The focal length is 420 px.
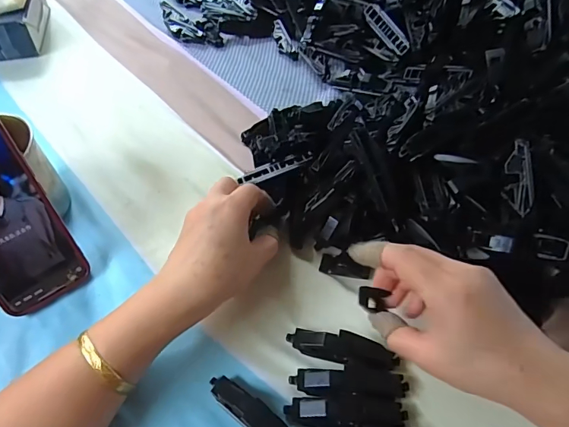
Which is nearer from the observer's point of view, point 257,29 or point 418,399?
point 418,399

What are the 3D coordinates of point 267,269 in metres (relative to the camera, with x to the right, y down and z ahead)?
(-0.016, 0.050, 0.371)

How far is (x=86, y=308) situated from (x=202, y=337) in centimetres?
10.7

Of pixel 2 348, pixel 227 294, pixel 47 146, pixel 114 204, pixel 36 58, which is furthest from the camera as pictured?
pixel 36 58

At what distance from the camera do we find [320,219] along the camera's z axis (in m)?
0.384

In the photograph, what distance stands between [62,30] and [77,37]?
37 mm

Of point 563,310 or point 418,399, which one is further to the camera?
point 563,310

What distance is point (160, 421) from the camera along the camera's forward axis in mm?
289

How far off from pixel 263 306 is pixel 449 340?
0.145m

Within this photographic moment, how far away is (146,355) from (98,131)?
0.307m

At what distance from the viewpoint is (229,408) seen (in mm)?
294

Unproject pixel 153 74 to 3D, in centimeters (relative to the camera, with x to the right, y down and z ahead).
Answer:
(-17.5, -18.4, 55.4)

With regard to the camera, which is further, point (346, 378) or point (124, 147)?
point (124, 147)

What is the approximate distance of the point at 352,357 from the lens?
0.318m

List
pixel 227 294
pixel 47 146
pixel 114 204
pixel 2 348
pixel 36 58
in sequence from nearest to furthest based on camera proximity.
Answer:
pixel 227 294 → pixel 2 348 → pixel 114 204 → pixel 47 146 → pixel 36 58

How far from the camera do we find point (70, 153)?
0.455 meters

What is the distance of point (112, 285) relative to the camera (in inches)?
14.13

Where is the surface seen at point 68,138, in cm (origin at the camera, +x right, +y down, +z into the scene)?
(-25.1, -8.6, 47.2)

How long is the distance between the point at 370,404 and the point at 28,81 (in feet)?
1.895

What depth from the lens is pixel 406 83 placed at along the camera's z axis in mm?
510

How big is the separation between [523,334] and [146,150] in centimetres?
38.7

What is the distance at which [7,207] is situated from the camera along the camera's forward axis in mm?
322

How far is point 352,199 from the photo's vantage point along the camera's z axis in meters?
0.382
